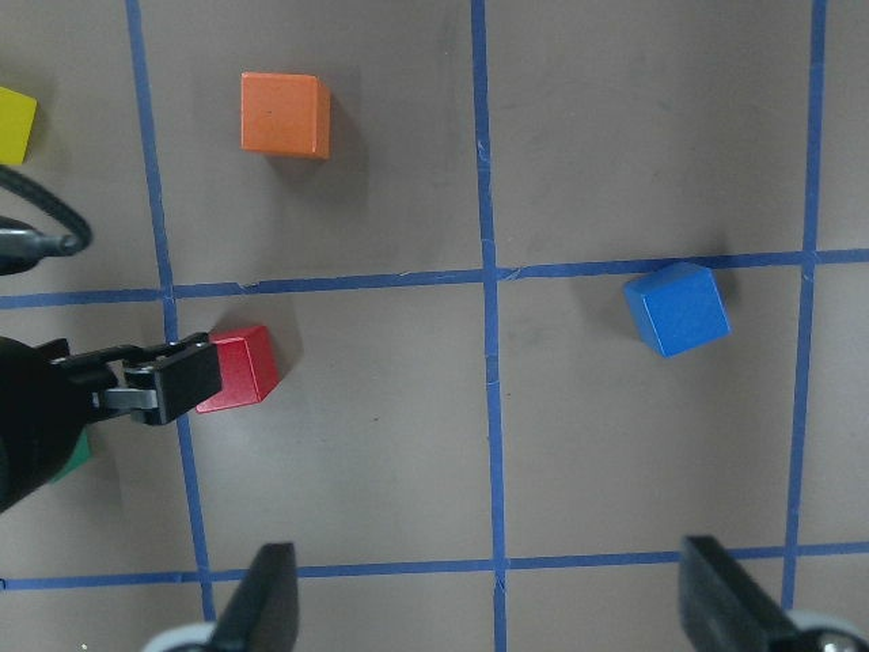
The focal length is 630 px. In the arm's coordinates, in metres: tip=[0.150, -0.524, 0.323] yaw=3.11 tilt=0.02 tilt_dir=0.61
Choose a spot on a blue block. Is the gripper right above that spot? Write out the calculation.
Blue block: at (676, 309)
Where the gripper would land: (461, 348)
Offset right in the picture ≈ 0.144 m
Offset up in the picture ≈ 0.033 m
Picture right, in the arm's axes = (cos(yaw), sin(yaw)) = (cos(3.11), sin(3.11)) = (-1.000, 0.032)
Picture up, in the arm's axes = (-sin(yaw), cos(yaw)) = (-0.032, -1.000)
Move = offset right × picture right + offset up × picture up = 0.144 × (-1.000, 0.032) + 0.033 × (-0.032, -1.000) = (-0.145, -0.028) m
New position = tip + move = (0.150, -0.524) + (-0.145, -0.028) = (0.005, -0.552) m
Distance to move = √((-0.145)² + (-0.028)²) = 0.148 m
Lined up (within 0.02 m)? 0.148 ≥ 0.02, so no
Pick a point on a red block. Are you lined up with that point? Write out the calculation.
Red block: at (249, 370)
Where the gripper would land: (461, 348)
Offset right in the picture ≈ -0.148 m
Offset up in the picture ≈ -0.004 m
Picture right, in the arm's axes = (cos(yaw), sin(yaw)) = (cos(3.11), sin(3.11)) = (-1.000, 0.032)
Picture up, in the arm's axes = (-sin(yaw), cos(yaw)) = (-0.032, -1.000)
Move = offset right × picture right + offset up × picture up = -0.148 × (-1.000, 0.032) + (-0.004) × (-0.032, -1.000) = (0.148, -0.001) m
New position = tip + move = (0.150, -0.524) + (0.148, -0.001) = (0.298, -0.525) m
Distance to move = √(0.148² + (-0.001)²) = 0.148 m
Lined up (within 0.02 m)? 0.148 ≥ 0.02, so no
